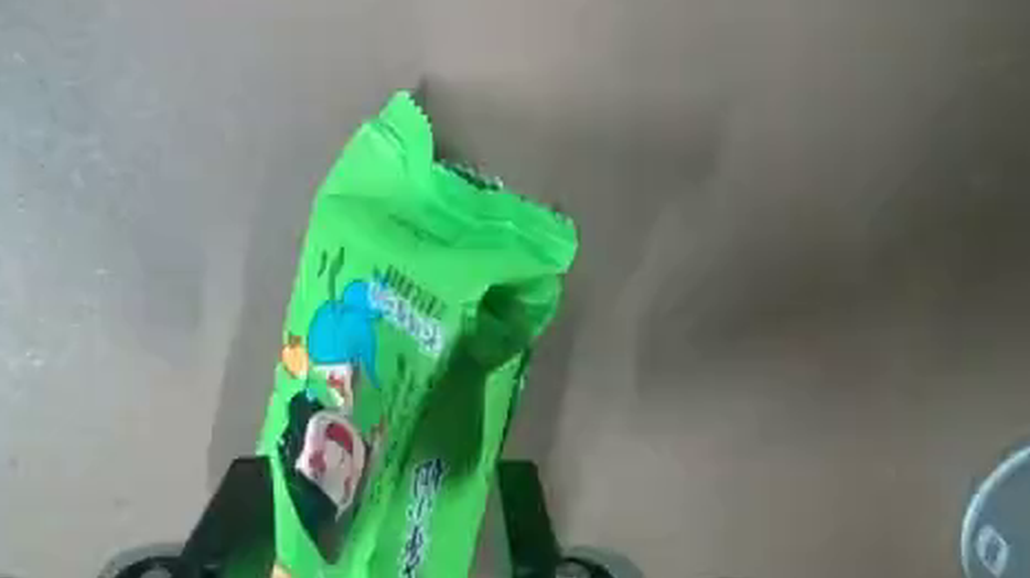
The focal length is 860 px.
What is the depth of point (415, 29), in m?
0.178
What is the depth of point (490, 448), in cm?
16.0
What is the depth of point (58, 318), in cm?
19.9
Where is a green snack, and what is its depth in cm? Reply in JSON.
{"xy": [424, 294], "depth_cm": 14.1}
